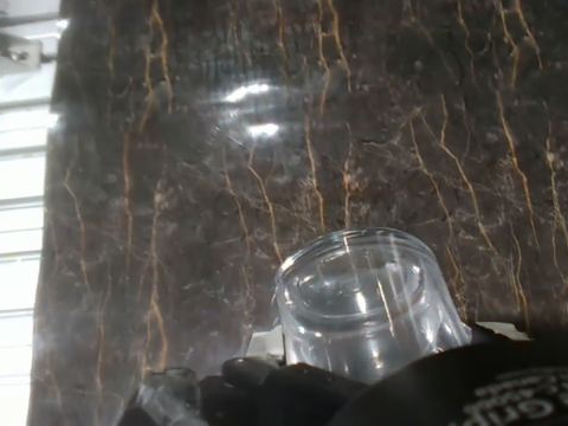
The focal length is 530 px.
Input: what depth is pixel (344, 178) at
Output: Roughly 0.405 metres
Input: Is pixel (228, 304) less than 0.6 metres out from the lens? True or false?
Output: True
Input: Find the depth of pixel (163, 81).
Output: Roughly 0.452 metres
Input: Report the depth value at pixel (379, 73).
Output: Roughly 0.431 metres
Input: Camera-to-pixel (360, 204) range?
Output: Roughly 0.397 metres
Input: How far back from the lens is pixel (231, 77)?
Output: Roughly 0.446 metres
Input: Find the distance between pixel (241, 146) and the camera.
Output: Roughly 0.424 metres
